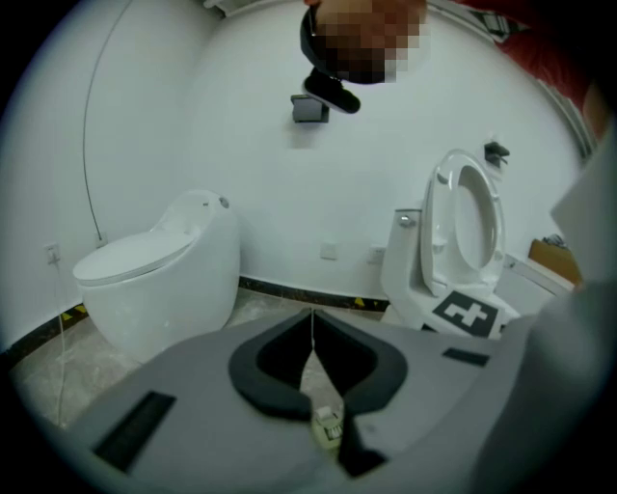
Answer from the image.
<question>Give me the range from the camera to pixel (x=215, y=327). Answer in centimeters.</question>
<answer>49.3 cm.</answer>
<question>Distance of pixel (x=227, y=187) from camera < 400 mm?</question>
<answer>No.</answer>
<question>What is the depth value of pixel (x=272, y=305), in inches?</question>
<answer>33.0 in.</answer>
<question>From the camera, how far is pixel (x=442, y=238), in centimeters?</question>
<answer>30.1 cm.</answer>
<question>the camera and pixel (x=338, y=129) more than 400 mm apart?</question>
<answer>Yes.</answer>
